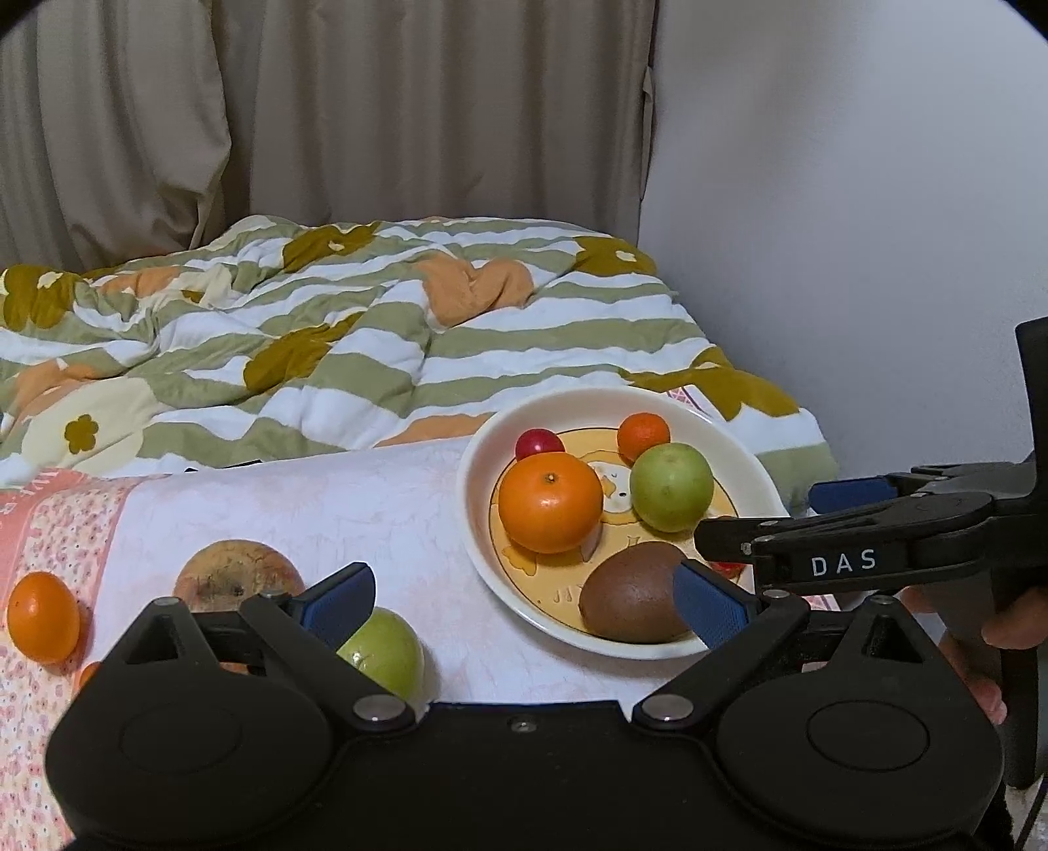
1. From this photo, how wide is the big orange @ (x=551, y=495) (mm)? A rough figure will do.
56 mm
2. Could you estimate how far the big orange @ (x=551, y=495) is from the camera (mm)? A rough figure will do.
253 mm
